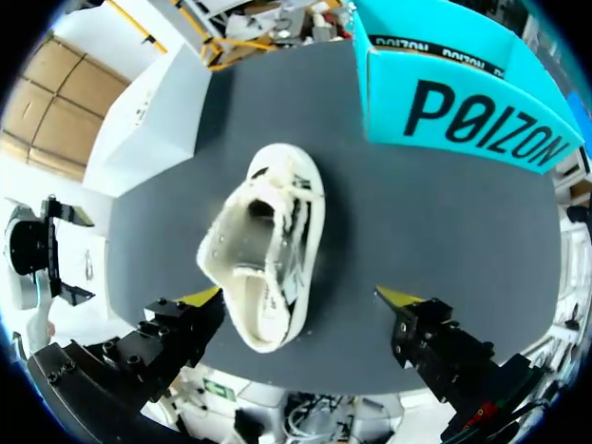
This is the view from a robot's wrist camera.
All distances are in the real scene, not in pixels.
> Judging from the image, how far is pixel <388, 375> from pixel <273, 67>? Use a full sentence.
The actual distance between pixel <388, 375> and pixel <273, 67> is close to 59 centimeters.
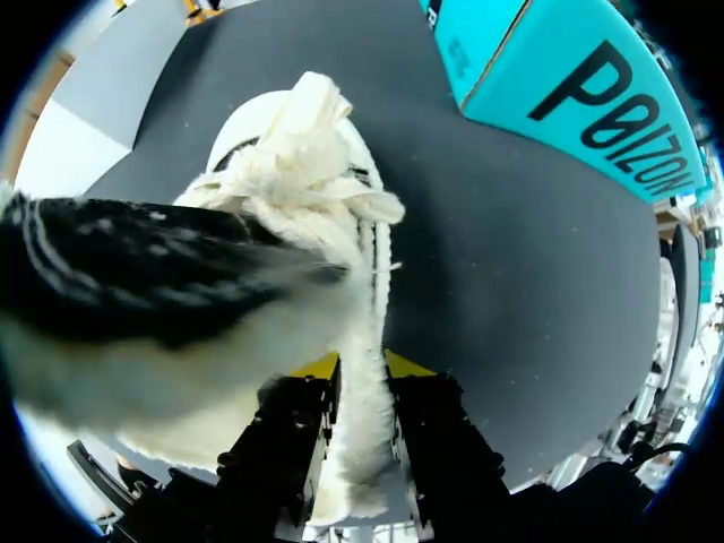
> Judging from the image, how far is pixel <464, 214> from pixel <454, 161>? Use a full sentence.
The actual distance between pixel <464, 214> and pixel <454, 161> is close to 4 centimeters.
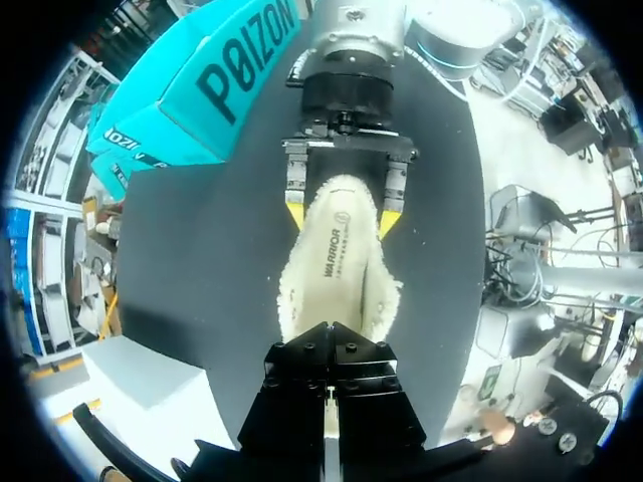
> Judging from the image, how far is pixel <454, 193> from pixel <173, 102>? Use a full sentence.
The actual distance between pixel <454, 193> and pixel <173, 102> is close to 36 centimeters.
